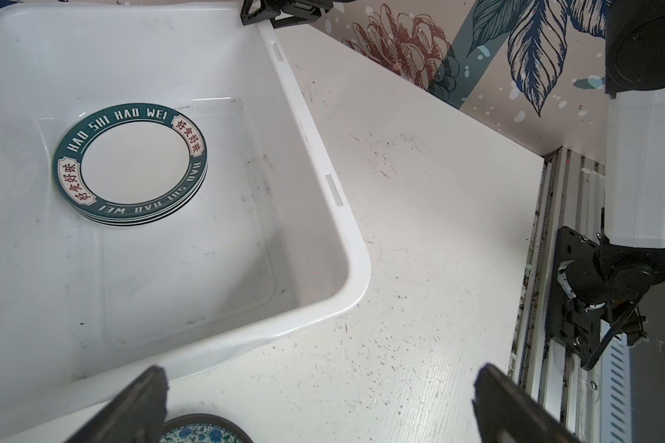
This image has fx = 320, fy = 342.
Give the lateral move that would center the gripper on the plastic bin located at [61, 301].
28.1 cm to the left
would 12 cm of forward travel leave the gripper short of the plastic bin
Yes or no?
Yes
